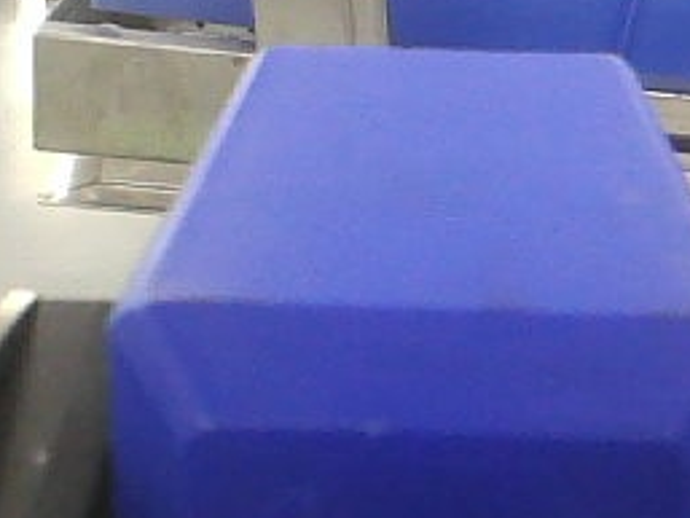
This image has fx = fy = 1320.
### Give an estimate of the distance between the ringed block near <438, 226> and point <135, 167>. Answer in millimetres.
645 millimetres

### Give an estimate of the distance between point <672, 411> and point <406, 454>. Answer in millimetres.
16 millimetres

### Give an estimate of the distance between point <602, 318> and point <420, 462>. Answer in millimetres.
14 millimetres

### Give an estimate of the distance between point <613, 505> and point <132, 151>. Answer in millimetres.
644 millimetres

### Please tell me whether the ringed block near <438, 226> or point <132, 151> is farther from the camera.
point <132, 151>

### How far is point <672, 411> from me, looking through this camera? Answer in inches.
3.1 inches

